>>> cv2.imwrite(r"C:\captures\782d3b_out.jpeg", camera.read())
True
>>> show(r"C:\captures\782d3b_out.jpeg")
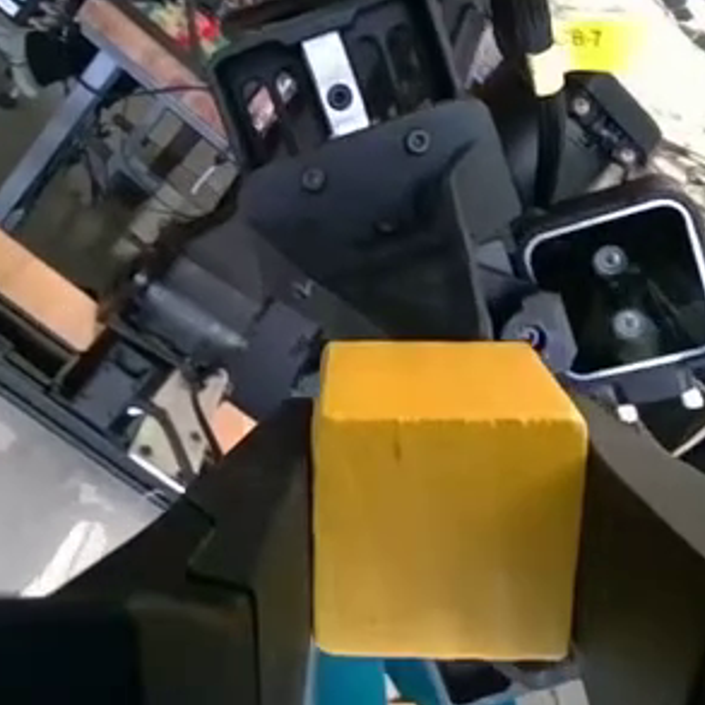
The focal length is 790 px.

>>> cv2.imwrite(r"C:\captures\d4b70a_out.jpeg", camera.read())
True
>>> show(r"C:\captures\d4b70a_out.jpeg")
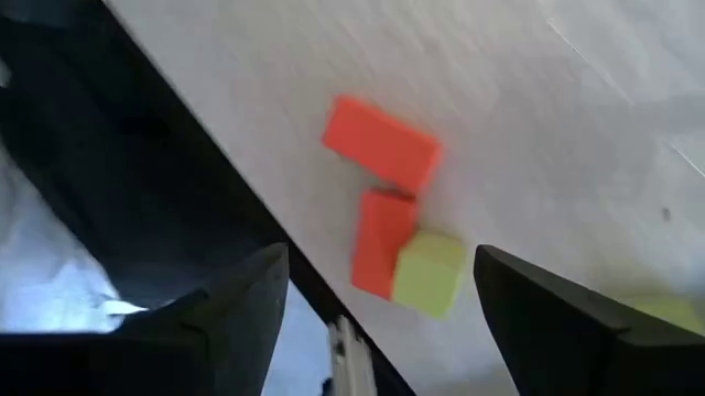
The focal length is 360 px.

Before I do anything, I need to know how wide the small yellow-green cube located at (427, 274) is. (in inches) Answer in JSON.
{"value_in": 1.3}
